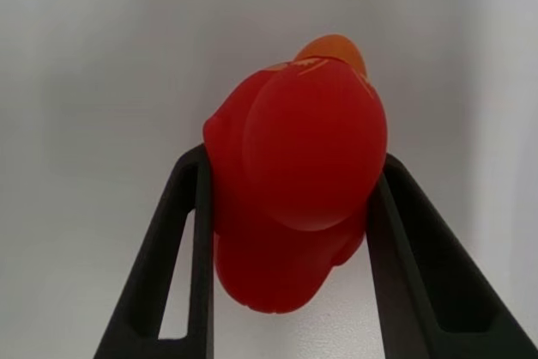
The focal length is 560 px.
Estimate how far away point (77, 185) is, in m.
0.142
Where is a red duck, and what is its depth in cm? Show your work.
Pixel: (311, 155)
Endpoints: (213, 182), (382, 167)
Span in pixels = √((382 - 213)² + (182 - 167)²) = 170 px
True span ≈ 3.3 cm
Distance = focal length · true span / span in pixels = 560 · 3.3 / 170 = 10.9 cm
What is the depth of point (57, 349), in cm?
14.2
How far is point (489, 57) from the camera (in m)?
0.143
